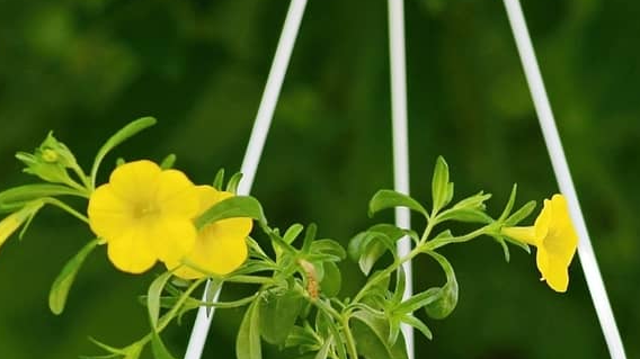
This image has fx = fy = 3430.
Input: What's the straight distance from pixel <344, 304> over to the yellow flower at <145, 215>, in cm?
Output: 10.2cm
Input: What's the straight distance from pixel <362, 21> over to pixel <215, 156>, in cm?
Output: 14.4cm
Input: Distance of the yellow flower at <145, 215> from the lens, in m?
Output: 1.126m
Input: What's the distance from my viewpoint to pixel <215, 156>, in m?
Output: 1.824m
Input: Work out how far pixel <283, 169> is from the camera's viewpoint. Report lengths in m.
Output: 1.988m
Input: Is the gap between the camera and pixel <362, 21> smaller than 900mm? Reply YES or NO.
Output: NO
